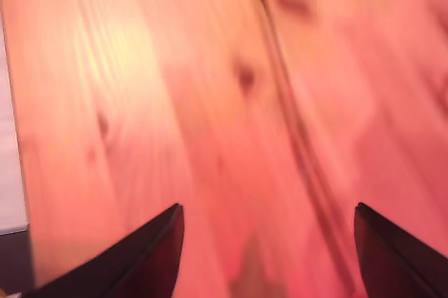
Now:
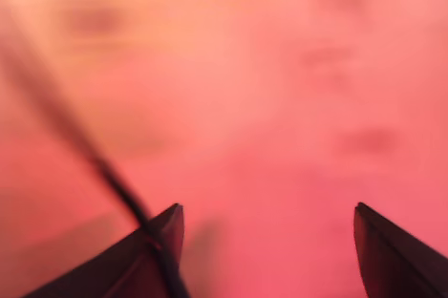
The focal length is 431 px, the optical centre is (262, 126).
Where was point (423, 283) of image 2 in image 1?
on the gripper
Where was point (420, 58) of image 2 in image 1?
out of view
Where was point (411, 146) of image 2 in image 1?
out of view
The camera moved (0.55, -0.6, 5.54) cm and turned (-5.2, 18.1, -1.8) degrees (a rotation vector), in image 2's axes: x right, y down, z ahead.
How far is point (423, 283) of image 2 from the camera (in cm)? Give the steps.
In image 1: it moves with the camera, so can't triangulate
Estimated depth ≈ 8.7 cm
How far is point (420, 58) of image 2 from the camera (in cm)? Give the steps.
In image 1: out of view, so can't triangulate
Estimated depth ≈ 36.0 cm
